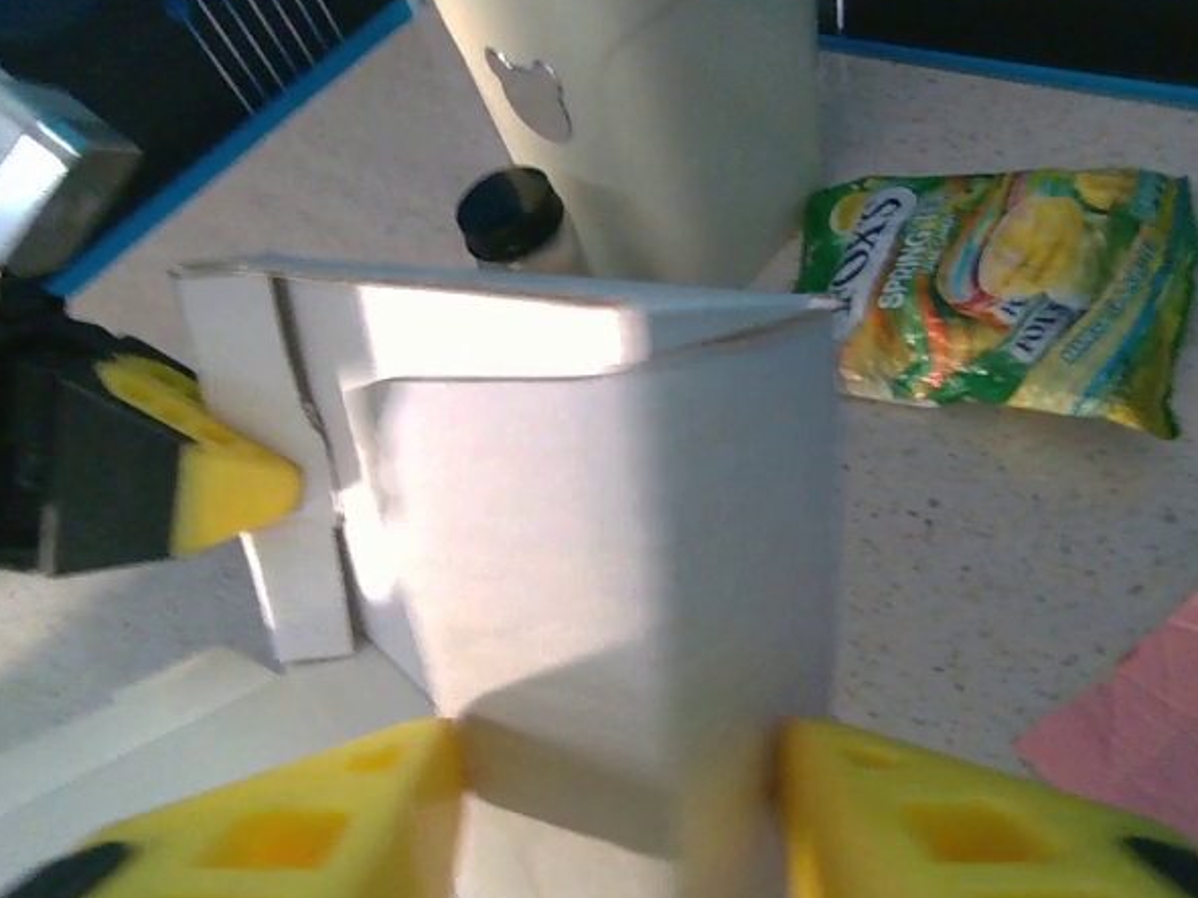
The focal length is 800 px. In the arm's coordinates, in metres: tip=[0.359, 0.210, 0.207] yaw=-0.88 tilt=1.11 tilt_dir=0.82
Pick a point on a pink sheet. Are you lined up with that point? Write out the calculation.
Pink sheet: at (1156, 740)
Going straight down, the gripper lands at: (618, 758)
Gap right in the image ≈ 0.117 m
Gap up in the image ≈ 0.044 m
Image right, in the arm's axes = (cos(yaw), sin(yaw)) = (cos(-0.88), sin(-0.88)) = (0.637, -0.771)
Image up, in the arm's axes = (-sin(yaw), cos(yaw)) = (0.771, 0.637)
Move = gap right × image right + gap up × image up = 0.117 × (0.637, -0.771) + 0.044 × (0.771, 0.637) = (0.108, -0.062) m
Target = tip + move = (0.359, 0.210) + (0.108, -0.062) = (0.467, 0.148) m
Length of the move = √(0.108² + (-0.062)²) = 0.125 m
Lined up (within 0.02 m)? 0.125 ≥ 0.02, so no
